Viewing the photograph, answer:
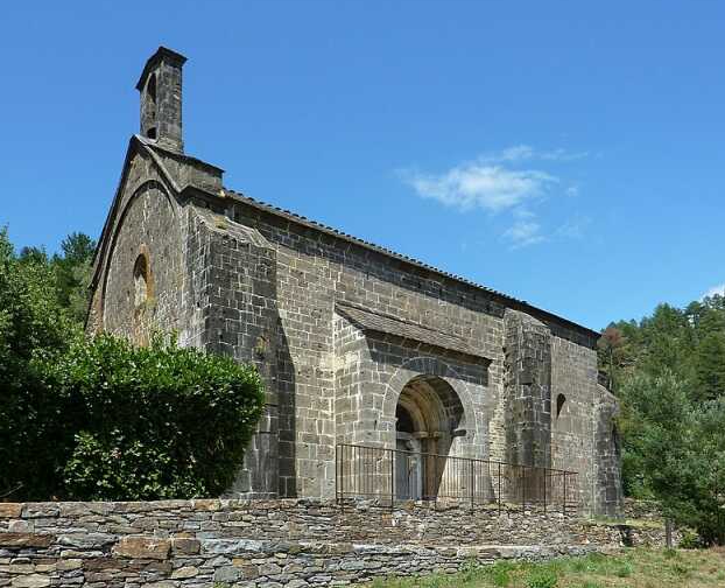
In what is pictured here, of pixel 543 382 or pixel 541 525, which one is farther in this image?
pixel 543 382

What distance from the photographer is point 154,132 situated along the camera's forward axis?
65.6 feet

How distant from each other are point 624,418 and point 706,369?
85.7 feet

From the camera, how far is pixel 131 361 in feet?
41.9

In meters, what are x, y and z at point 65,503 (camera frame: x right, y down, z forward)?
(-4.04, 2.85, 10.23)

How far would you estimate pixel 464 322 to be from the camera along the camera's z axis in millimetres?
22652

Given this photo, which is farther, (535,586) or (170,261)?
(170,261)

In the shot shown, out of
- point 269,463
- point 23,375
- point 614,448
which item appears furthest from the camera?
point 614,448

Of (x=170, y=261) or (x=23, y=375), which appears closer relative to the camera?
(x=23, y=375)

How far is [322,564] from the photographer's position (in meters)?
12.2

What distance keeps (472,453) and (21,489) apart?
35.6 ft

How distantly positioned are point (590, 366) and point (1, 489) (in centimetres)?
2229

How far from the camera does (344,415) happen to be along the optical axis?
57.4ft

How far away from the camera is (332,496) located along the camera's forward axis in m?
17.1

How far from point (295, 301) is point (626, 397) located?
531 inches

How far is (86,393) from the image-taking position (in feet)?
40.2

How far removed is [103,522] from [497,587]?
22.5ft

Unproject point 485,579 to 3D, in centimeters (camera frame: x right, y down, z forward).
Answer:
(224, 520, 1368)

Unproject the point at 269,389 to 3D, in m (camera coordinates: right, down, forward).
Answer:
(-1.88, 1.93, 15.25)

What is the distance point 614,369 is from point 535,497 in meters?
59.1

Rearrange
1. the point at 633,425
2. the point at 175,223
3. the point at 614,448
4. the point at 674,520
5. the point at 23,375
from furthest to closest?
the point at 633,425 → the point at 614,448 → the point at 674,520 → the point at 175,223 → the point at 23,375

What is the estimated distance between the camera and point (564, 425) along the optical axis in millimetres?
26567

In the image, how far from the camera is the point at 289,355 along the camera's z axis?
17.3m
